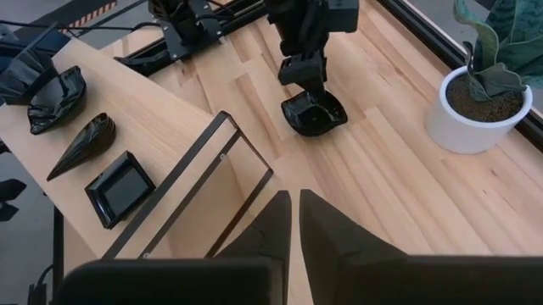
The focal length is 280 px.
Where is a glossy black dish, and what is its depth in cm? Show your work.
Pixel: (121, 186)
Edges: (96, 211), (142, 168)
Span in pixels = √((142 - 96)² + (211 - 168)²) = 63 px
Real span ≈ 6.3 cm
Depth = focal length · real span / span in pixels = 280 · 6.3 / 63 = 28.0 cm
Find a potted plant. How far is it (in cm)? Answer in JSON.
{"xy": [484, 104], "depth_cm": 32.8}
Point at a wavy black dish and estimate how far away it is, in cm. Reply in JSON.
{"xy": [95, 138], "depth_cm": 32.8}
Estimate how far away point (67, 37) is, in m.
0.491
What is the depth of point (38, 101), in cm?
38.1
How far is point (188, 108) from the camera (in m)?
0.342
